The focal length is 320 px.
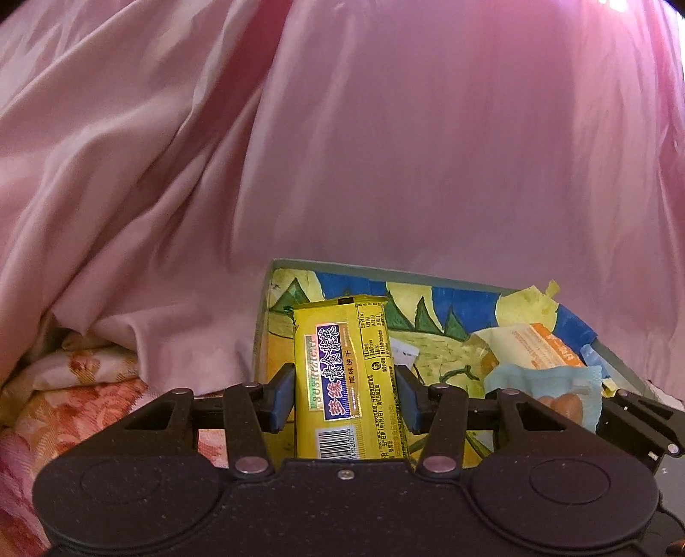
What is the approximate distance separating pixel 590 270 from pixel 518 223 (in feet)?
0.607

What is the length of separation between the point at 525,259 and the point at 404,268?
20.3 cm

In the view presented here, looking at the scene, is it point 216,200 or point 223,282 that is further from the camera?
point 223,282

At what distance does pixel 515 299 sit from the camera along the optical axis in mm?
354

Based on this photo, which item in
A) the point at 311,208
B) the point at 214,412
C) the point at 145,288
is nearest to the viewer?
the point at 214,412

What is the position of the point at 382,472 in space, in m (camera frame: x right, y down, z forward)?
(0.007, 0.036, 0.057)

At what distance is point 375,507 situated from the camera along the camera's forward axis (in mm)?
49

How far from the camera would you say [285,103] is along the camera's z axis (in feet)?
0.748

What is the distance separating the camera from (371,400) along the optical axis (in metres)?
0.128

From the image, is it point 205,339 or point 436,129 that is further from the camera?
point 436,129

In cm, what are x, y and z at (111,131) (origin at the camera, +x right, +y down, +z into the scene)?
(-16.1, -11.3, 15.4)

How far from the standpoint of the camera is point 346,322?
149 millimetres

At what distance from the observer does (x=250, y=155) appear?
0.250 metres

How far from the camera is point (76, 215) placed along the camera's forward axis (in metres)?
0.139

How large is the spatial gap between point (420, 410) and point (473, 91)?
1.130 ft

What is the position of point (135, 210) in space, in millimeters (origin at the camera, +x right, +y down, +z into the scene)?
(-158, -64, 197)

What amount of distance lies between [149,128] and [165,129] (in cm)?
1.7

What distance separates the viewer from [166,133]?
0.671 feet

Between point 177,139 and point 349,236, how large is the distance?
0.621 feet

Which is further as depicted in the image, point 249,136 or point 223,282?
point 223,282

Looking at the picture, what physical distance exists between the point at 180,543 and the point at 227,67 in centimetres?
30.2

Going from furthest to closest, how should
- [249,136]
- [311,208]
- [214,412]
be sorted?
[311,208], [249,136], [214,412]

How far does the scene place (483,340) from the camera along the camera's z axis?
0.221 metres
